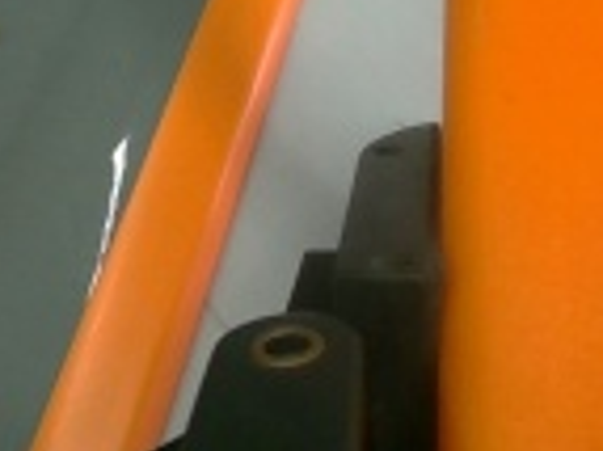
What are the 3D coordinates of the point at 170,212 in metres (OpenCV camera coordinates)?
(-0.022, -0.002, 0.164)

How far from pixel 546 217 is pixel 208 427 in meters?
0.036

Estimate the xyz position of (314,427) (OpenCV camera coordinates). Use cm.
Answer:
(0.1, 1.4, 6.4)

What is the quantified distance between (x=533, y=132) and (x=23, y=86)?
124mm

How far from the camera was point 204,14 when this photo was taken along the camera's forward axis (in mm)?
187

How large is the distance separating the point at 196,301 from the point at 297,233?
0.071 feet

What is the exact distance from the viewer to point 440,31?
0.622ft

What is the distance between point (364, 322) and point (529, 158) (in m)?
0.023

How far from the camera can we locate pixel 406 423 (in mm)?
80

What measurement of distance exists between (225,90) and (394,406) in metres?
0.107

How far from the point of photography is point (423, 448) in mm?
81

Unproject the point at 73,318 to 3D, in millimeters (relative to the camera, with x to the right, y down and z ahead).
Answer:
(-36, 15, 161)

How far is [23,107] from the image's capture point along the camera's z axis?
0.182 metres

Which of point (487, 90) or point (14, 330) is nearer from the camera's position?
point (487, 90)

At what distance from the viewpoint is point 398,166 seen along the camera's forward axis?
100mm

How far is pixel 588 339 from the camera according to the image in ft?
0.248

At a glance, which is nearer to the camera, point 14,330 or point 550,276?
point 550,276

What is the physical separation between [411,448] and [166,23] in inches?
5.16

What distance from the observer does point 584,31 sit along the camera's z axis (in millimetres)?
91

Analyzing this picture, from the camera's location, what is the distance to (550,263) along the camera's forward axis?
0.080m
